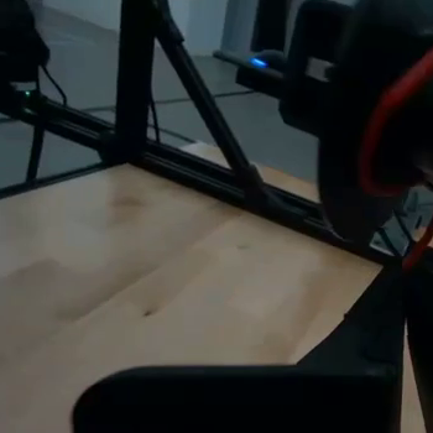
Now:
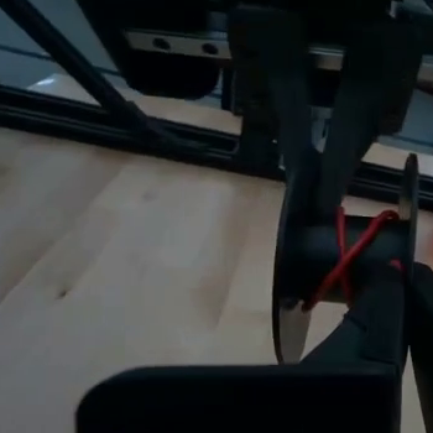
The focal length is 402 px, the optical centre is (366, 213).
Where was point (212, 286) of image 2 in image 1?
[279, 341]
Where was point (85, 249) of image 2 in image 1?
[178, 280]
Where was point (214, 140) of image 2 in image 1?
[314, 211]
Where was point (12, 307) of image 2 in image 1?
[104, 315]
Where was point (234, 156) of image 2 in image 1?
[329, 228]
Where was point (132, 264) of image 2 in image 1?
[214, 303]
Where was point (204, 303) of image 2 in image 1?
[268, 357]
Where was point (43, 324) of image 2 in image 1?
[122, 337]
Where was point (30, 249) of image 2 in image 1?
[135, 269]
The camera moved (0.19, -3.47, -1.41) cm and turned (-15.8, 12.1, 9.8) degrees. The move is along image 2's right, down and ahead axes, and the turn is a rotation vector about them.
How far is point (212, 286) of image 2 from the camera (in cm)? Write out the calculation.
In image 1: (279, 341)
Lens distortion: small
With the camera's turn undone = (279, 341) rotated by (15.8, -12.1, -9.8) degrees = (206, 251)
Parallax in y = 251 - 286 = -35 px
Pixels from centre = 251 - 213 = 38 px
Depth = (focal length · move down - pixels from centre · move ahead) / parallax = (402 · (-3.47) - 38 · (-1.41)) / (-35) = (-1394.94 - (-53.58)) / (-35) = -1341.36 / (-35) = 38.3 cm
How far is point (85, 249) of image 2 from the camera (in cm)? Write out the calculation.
In image 1: (178, 280)
Lens distortion: small
With the camera's turn undone = (178, 280) rotated by (15.8, -12.1, -9.8) degrees = (74, 212)
Parallax in y = 212 - 249 = -37 px
Pixels from centre = 212 - 213 = -1 px
Depth = (focal length · move down - pixels from centre · move ahead) / parallax = (402 · (-3.47) - (-1) · (-1.41)) / (-37) = (-1394.94 - 1.41) / (-37) = -1396.35 / (-37) = 37.7 cm
